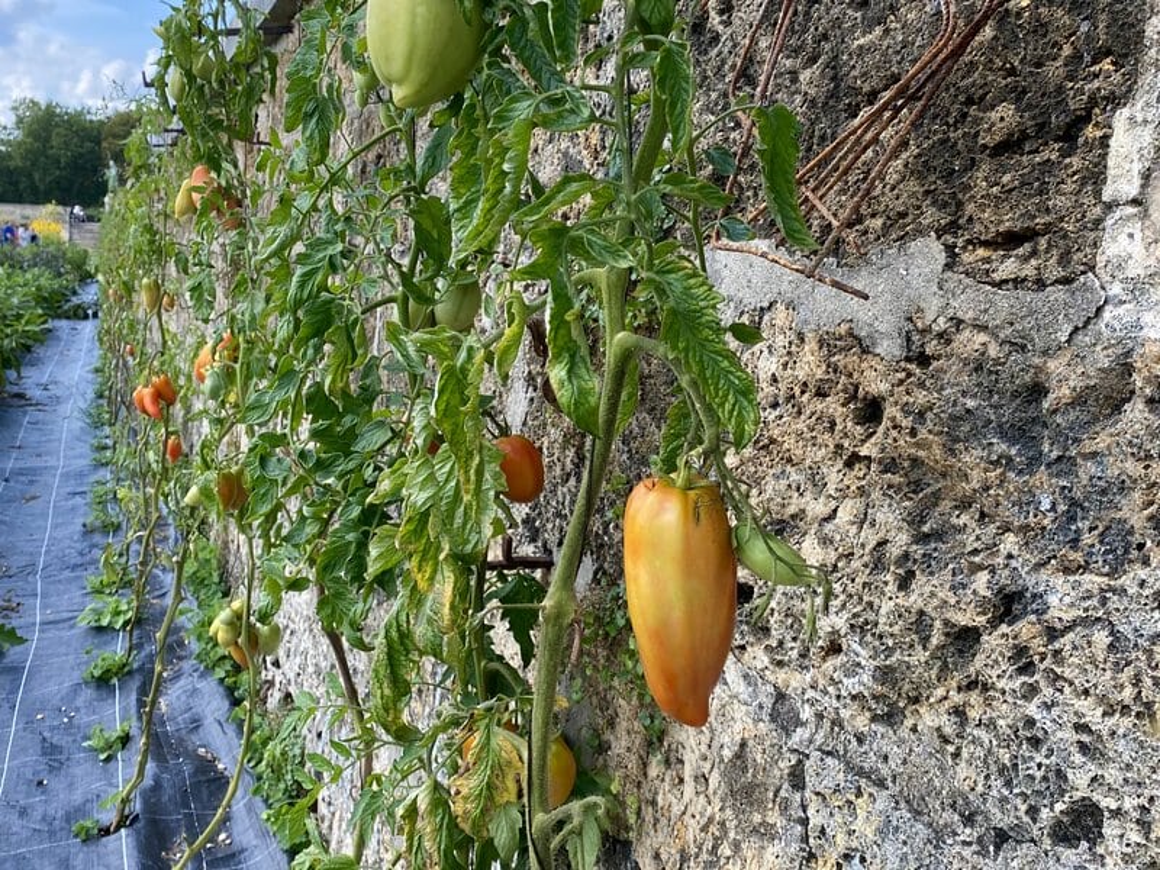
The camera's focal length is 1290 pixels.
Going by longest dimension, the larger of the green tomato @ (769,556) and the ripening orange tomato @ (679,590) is the ripening orange tomato.
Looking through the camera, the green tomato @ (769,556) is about 0.62 m away.
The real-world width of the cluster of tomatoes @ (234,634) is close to 0.10 m.
